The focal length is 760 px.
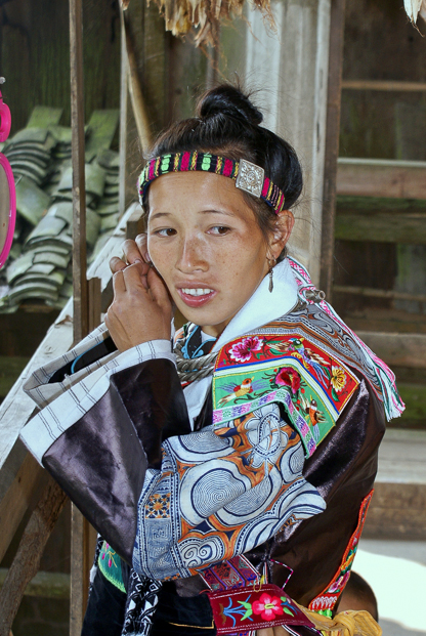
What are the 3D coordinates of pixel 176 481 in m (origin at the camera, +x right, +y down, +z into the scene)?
(-0.06, 0.26, 1.21)

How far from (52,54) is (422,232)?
3.18m

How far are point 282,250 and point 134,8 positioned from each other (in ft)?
7.81

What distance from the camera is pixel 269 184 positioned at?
1.53m

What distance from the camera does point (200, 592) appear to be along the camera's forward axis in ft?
4.43

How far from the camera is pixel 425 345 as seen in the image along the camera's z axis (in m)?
5.51

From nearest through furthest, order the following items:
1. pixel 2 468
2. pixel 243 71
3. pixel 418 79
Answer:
pixel 2 468, pixel 243 71, pixel 418 79

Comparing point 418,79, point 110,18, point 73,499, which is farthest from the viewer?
point 418,79

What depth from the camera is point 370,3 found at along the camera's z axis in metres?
6.41

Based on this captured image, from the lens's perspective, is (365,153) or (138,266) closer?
(138,266)

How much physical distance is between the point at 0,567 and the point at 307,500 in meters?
3.62

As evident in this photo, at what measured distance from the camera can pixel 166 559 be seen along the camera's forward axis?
121cm

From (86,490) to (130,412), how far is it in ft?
0.50

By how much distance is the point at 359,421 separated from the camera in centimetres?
136

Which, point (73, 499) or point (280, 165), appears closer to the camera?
point (73, 499)

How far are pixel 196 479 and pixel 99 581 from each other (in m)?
0.52

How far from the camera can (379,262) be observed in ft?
21.9

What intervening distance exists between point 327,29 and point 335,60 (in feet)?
0.49

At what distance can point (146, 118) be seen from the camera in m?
3.48

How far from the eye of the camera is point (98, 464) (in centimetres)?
131

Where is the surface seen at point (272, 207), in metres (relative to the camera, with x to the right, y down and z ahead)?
(0.12, -0.23, 1.55)

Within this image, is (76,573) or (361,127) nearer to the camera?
(76,573)

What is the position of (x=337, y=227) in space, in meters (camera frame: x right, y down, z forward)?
(1.03, -0.74, 6.25)
